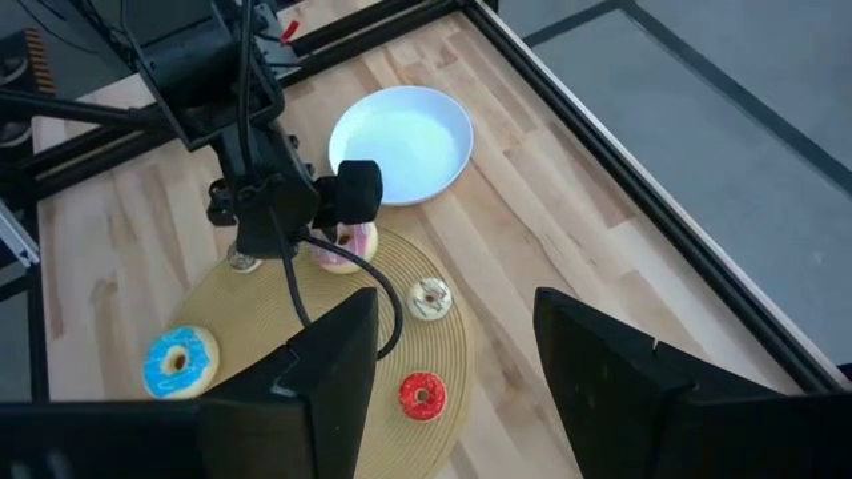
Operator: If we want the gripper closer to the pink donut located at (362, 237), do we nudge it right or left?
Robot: Left
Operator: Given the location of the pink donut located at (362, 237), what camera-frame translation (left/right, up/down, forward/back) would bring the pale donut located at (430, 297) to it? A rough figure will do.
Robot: Left by 8 cm / up by 7 cm / forward by 2 cm
